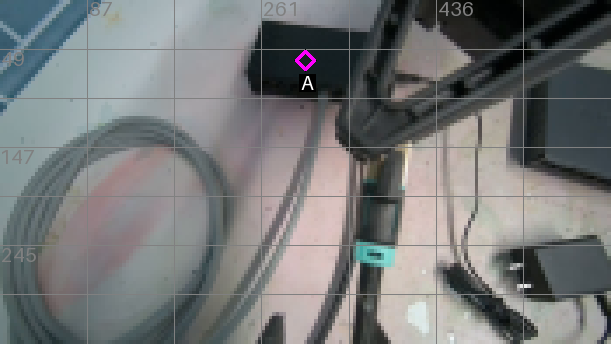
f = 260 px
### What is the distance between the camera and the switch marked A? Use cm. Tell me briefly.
24.9 cm from the camera.

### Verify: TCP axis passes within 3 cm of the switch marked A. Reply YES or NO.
NO

